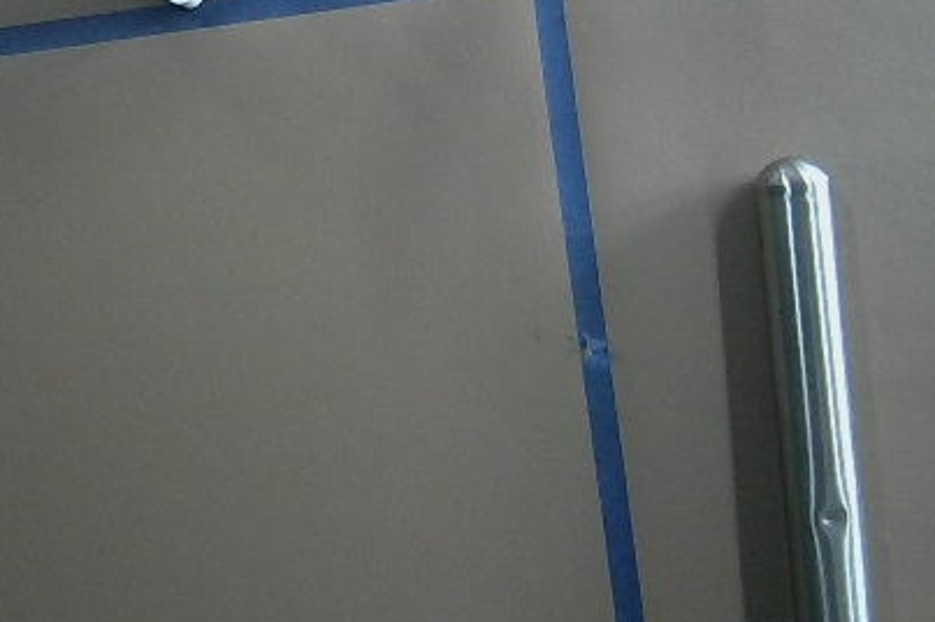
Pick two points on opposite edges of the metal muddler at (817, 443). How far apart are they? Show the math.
True span ≈ 2.2 cm
Opposite edges: (782, 446), (852, 441)
Apparent span = √((852 - 782)² + (446 - 441)²) = 70 px
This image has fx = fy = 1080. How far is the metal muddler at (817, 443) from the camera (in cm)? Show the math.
Depth = focal length × true span / apparent span = 1080 × 2.2 / 70 = 33.9 cm
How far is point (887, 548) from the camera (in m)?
0.375
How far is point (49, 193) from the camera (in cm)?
37.7
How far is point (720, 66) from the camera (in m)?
0.371
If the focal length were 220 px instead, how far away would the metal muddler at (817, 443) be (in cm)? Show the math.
Depth = focal length × true span / apparent span = 220 × 2.2 / 70 = 6.9 cm
